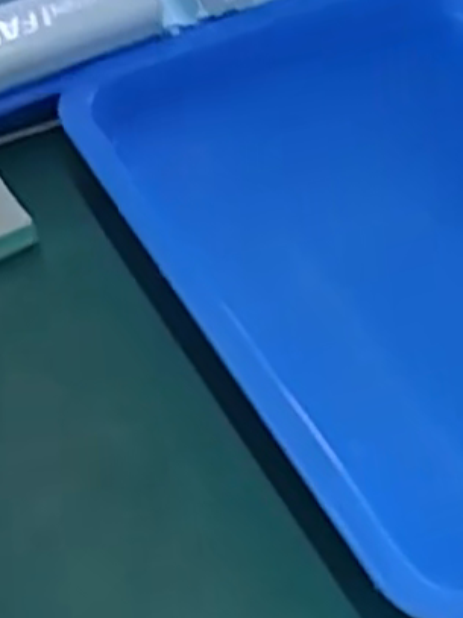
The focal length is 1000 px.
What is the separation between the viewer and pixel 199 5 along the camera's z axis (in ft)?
1.750

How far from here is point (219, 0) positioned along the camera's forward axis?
0.540 metres

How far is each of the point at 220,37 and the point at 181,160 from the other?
6.7 centimetres

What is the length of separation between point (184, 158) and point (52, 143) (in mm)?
67

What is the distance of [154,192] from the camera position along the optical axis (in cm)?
53.8

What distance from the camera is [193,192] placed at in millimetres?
539

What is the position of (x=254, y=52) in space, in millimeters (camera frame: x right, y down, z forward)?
(13, -133, 534)

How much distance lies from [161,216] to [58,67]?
8.8 centimetres

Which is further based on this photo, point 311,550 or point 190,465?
point 190,465

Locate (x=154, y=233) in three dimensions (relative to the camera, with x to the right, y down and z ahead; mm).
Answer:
(-40, -40, 542)

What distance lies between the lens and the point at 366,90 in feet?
1.719

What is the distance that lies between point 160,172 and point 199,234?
3.9 cm

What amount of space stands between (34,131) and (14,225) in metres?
0.080

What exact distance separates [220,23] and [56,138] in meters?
0.105

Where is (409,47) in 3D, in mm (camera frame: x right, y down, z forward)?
(92, -134, 519)

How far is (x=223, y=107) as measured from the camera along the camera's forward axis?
1.756ft

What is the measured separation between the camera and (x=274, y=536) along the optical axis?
0.386 metres

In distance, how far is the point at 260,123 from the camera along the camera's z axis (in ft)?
1.781

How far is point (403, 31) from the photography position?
1.700 ft
